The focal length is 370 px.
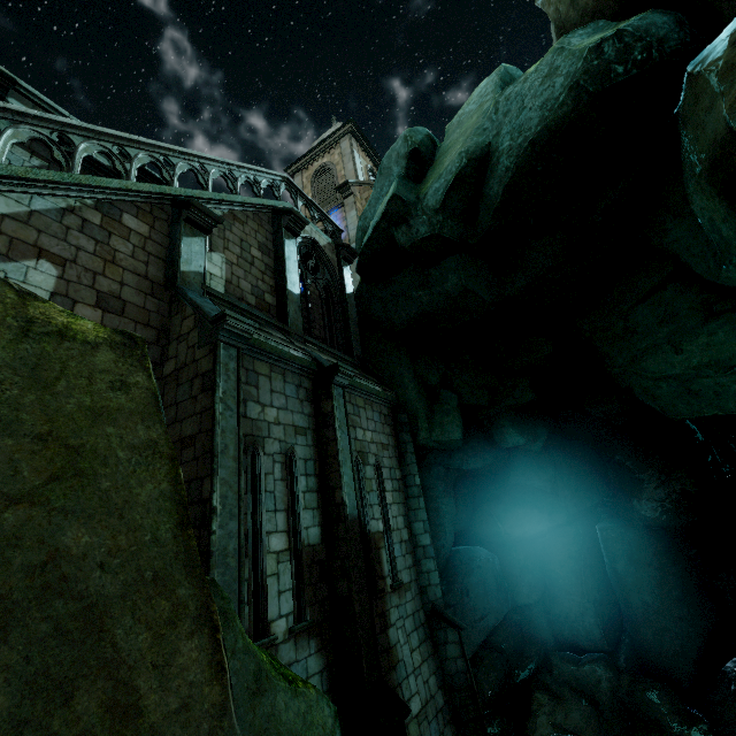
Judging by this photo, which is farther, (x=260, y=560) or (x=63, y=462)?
(x=260, y=560)

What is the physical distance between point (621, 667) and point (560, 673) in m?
2.35

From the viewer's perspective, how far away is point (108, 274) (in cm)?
655

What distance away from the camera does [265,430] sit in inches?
280

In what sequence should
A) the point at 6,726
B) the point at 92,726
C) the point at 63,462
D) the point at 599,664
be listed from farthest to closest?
1. the point at 599,664
2. the point at 63,462
3. the point at 92,726
4. the point at 6,726

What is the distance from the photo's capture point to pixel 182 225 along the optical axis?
7.79 m

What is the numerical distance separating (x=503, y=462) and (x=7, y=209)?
16082 mm

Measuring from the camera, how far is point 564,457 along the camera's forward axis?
15594 mm

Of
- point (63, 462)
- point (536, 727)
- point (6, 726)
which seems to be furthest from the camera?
point (536, 727)

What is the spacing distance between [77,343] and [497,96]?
9.75 metres

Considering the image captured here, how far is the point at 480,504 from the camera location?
1596 centimetres

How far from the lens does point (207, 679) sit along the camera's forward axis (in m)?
1.40

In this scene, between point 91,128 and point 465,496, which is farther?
point 465,496

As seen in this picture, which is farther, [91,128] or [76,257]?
[91,128]

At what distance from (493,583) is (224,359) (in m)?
15.0

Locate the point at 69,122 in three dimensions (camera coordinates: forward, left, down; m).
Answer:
(6.62, 5.37, -4.41)

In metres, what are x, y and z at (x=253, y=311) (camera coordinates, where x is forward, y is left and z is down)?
(8.82, 2.74, -1.36)

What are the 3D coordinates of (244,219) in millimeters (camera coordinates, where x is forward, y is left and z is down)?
(10445, 3509, -4227)

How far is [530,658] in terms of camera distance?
49.6ft

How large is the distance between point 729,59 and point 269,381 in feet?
27.9

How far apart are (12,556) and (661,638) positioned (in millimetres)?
19934

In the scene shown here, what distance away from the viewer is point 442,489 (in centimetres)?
1240

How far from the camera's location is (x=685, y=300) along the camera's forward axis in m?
8.46
